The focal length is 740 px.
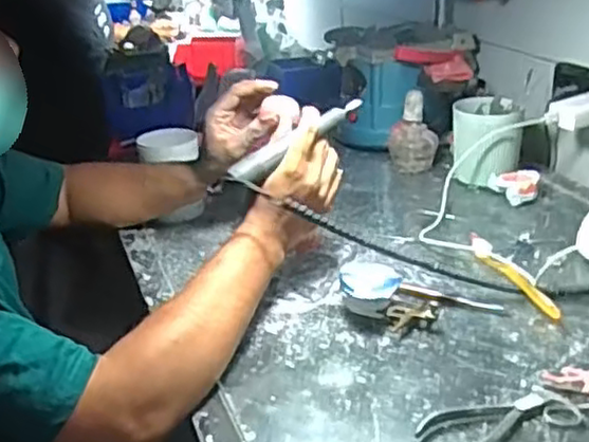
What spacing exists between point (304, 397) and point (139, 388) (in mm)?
144

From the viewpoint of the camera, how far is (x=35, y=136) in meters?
1.864

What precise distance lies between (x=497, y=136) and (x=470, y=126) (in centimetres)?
4.0

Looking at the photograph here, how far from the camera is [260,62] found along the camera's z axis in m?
1.752

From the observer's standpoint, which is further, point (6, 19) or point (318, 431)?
point (6, 19)

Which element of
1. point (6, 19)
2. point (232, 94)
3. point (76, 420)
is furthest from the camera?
point (6, 19)

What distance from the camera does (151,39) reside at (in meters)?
1.682

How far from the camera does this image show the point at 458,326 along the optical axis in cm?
72.2

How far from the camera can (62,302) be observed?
239.1cm

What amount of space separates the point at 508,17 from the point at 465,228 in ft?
1.421

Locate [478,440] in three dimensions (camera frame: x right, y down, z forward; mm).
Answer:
(144, 172, 576)

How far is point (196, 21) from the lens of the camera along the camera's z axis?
83.88 inches

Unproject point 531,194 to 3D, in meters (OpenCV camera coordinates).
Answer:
(0.311, -0.035, 0.964)

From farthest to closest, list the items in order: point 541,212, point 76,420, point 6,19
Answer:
point 6,19
point 541,212
point 76,420

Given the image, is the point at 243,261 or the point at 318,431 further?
the point at 243,261

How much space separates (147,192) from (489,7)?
0.633 meters

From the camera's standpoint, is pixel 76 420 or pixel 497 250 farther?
pixel 497 250

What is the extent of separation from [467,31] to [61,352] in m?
0.876

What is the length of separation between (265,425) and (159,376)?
96 millimetres

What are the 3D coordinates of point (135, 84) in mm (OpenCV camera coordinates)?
(-295, -255, 1376)

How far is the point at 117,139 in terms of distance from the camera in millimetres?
1395

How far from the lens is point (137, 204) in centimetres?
94.5

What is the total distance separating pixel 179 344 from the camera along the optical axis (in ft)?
2.025
